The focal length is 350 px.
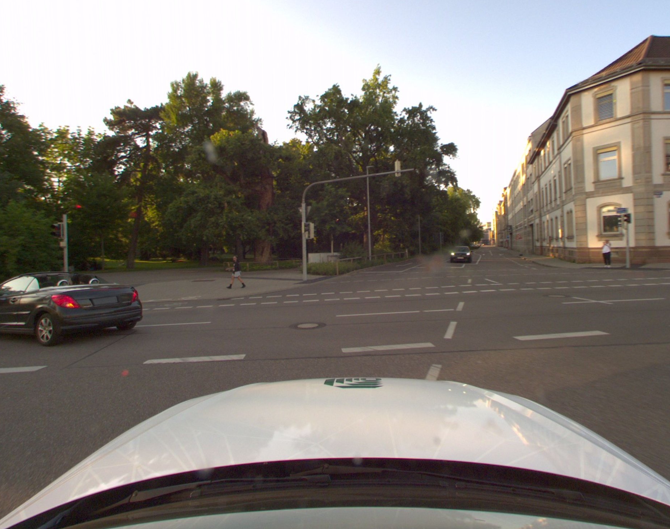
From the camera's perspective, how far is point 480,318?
7641 millimetres

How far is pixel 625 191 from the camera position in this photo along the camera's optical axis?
70.4ft

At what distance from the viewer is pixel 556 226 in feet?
107

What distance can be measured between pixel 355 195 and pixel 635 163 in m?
22.0

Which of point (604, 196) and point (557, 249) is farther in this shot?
point (557, 249)

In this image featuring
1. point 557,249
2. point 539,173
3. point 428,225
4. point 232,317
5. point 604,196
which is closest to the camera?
point 232,317

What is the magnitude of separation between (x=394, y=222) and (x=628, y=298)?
27854 millimetres

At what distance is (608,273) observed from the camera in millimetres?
16935

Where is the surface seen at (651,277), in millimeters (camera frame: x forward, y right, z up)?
(14676, 13708, -555)

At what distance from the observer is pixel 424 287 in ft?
46.5

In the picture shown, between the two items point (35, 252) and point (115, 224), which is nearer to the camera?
point (35, 252)

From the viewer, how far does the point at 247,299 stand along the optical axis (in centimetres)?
1340

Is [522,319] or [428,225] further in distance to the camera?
[428,225]

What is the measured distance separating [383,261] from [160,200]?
85.1ft

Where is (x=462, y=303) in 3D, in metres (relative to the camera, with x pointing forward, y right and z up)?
(9.77, 3.59, -1.08)

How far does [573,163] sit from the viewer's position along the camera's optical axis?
24.3m

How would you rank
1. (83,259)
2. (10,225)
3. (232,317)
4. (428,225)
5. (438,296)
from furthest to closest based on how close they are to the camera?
(428,225) > (83,259) > (10,225) > (438,296) > (232,317)

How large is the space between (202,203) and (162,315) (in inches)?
700

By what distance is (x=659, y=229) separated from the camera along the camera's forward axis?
20.8 meters

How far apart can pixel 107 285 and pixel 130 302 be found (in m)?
0.79

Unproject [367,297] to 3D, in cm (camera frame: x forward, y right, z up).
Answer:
(1201, 112, -111)

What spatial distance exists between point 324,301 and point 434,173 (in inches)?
1108

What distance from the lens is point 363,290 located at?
14.1 meters
